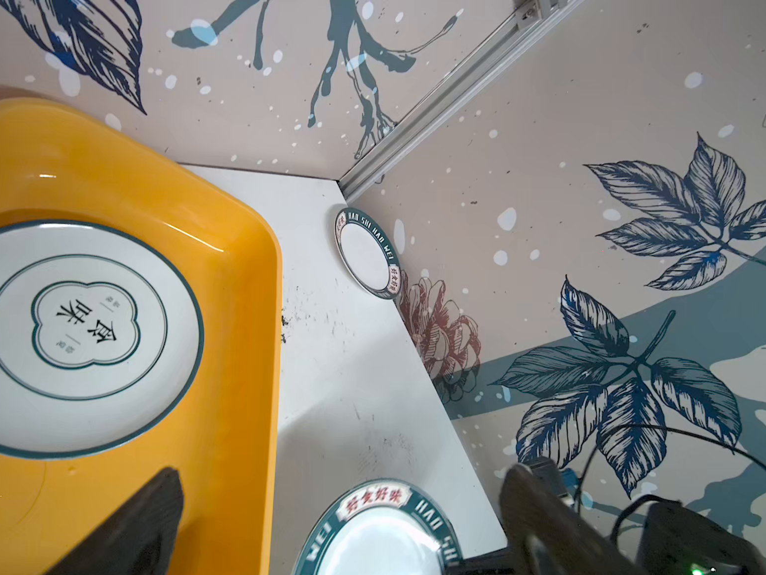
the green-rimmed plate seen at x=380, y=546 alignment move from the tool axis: Right by 4 centimetres and down by 26 centimetres
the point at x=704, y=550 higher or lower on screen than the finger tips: Lower
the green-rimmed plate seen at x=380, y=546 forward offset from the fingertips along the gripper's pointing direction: 12 centimetres
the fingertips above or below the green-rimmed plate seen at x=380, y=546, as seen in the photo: Above
